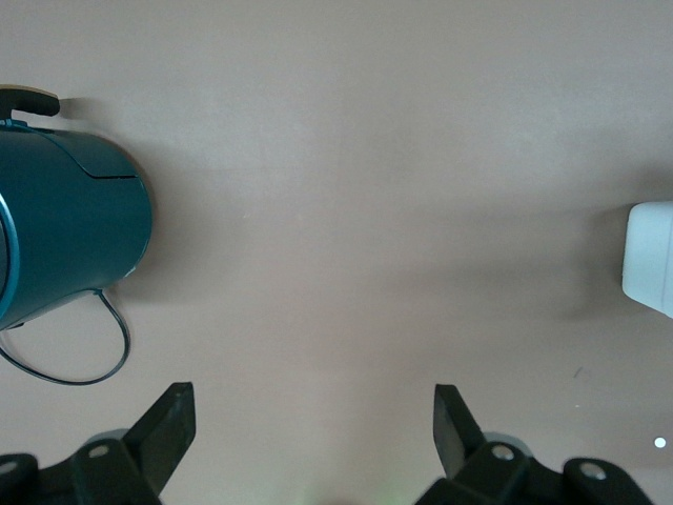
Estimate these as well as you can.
What's the z-distance of the point at (518, 257) from the camera? A rough figure will do. Tell me briefly.

It's about 602 millimeters away.

Give me the direct distance from the point at (518, 257) to the point at (281, 198). A rough figure will do. Tell me briefly.

Straight line: 362 millimeters.

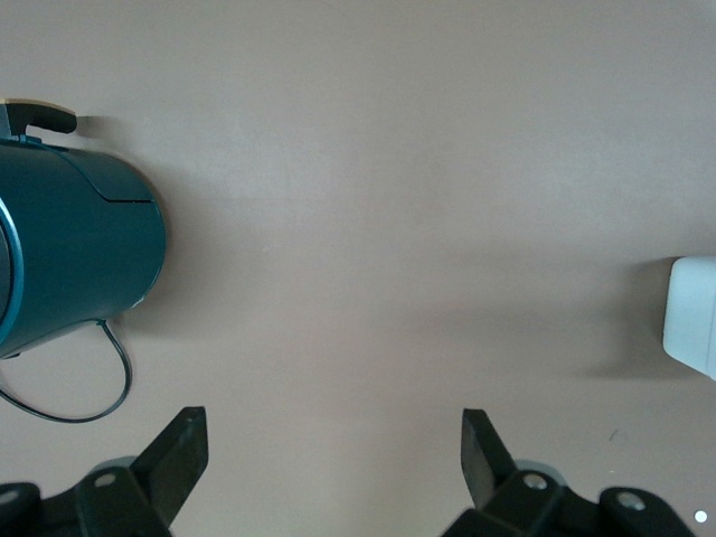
What's the z-distance of the point at (618, 314) from the camera? A rough figure will do. Tell me briefly.

It's about 601 millimeters away.

Give me the direct distance from the point at (444, 115) to the point at (442, 257). A rough figure will do. Tell me briefly.

Straight line: 188 millimeters.

